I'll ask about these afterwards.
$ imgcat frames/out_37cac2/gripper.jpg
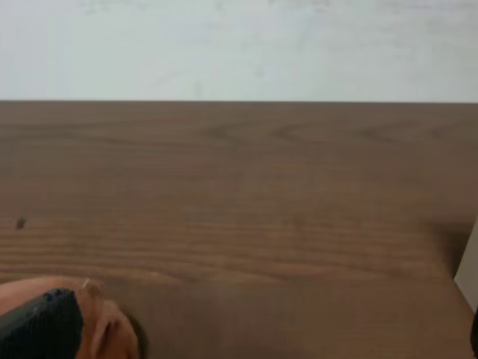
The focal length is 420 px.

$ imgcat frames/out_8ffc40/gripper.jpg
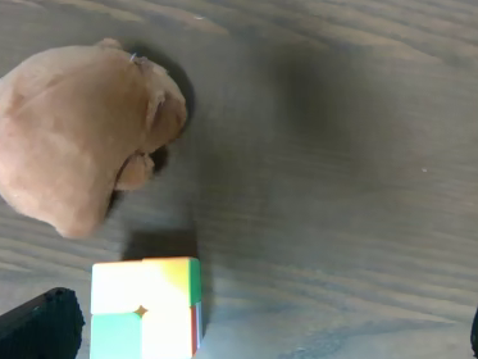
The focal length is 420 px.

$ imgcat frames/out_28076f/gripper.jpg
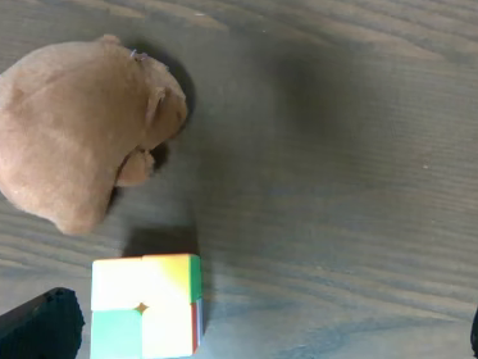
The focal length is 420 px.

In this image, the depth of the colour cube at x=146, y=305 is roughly 21.1 centimeters.
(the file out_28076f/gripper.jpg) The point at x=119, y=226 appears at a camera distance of 27.1 centimeters.
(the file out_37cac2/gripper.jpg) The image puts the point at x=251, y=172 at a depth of 45.1 centimeters.
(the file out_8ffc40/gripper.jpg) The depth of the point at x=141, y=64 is 22.4 centimeters.
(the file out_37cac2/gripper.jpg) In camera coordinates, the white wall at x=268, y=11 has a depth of 53.7 centimeters.
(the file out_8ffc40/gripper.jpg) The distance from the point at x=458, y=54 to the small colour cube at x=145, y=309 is 27.4 centimeters.
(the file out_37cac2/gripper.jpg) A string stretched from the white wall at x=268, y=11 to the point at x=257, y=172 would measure 23.1 centimeters.
